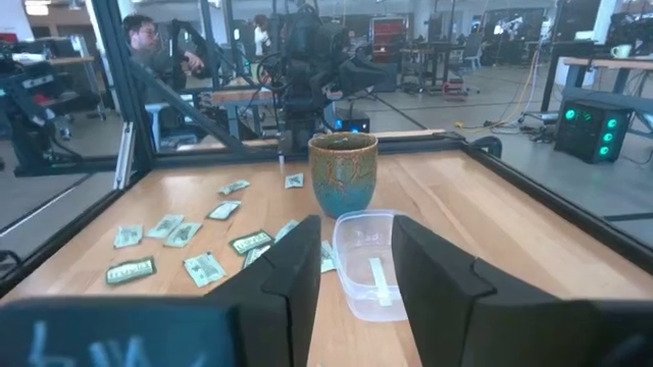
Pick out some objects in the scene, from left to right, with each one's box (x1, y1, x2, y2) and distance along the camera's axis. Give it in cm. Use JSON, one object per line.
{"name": "ceramic cup", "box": [309, 133, 378, 218], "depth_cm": 43.5}
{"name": "clear plastic container", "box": [333, 210, 407, 322], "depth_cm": 41.7}
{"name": "office chair", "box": [450, 33, 483, 94], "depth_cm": 405.7}
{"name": "black computer tower", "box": [555, 101, 633, 163], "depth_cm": 307.1}
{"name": "ceramic cup", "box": [610, 44, 633, 58], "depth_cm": 263.6}

